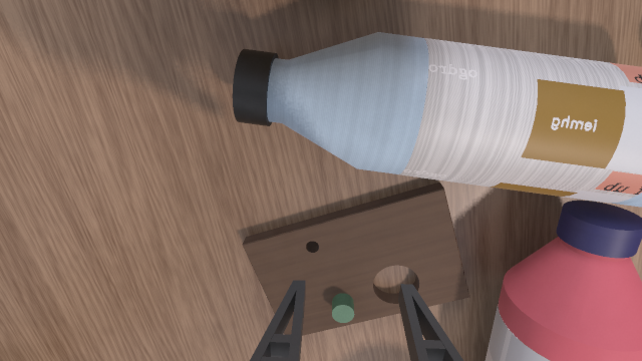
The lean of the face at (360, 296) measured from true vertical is 90°.
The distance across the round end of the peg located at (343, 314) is 13 mm.
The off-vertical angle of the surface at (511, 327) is 11°.
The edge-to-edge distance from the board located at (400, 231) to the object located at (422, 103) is 16 mm.
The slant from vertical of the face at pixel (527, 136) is 89°.
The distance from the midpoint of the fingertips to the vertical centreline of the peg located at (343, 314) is 67 mm.
